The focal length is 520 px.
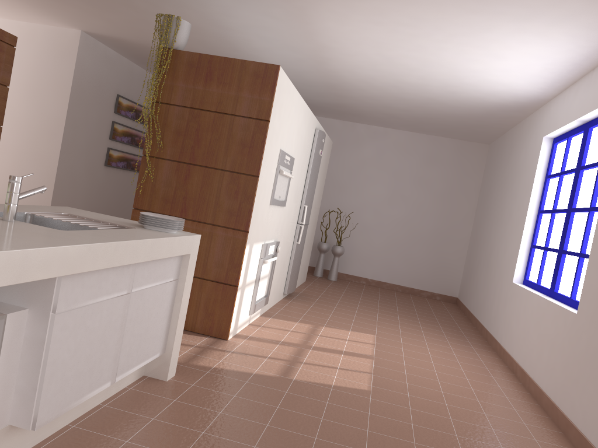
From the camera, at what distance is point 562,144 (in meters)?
4.95

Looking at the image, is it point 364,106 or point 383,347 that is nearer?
point 383,347

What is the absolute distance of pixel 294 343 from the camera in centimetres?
399

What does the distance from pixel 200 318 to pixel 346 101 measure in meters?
4.06

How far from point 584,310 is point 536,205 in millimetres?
1965

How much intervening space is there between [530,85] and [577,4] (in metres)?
1.71

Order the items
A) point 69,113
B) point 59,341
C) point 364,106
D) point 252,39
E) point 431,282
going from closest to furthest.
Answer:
point 59,341 → point 252,39 → point 69,113 → point 364,106 → point 431,282

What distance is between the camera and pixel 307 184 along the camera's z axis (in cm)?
564

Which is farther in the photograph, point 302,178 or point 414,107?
point 414,107

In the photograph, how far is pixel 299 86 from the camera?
21.1 feet

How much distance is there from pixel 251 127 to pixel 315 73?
228 centimetres

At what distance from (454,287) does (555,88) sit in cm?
408

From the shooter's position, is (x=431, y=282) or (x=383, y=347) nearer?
(x=383, y=347)

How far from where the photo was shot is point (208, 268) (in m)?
3.74

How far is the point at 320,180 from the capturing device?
22.5 feet

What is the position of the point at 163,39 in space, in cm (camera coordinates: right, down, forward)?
(-97, -133, 373)

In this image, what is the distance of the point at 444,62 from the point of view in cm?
445

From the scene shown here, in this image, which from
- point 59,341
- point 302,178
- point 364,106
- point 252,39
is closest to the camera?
point 59,341

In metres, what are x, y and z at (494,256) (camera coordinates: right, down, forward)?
(2.28, 0.38, 6.03)

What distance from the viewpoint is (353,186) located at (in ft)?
27.1

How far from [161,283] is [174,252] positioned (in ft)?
0.58

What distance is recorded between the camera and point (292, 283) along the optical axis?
583 cm

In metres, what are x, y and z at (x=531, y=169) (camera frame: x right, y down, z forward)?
(2.32, -0.54, 5.16)
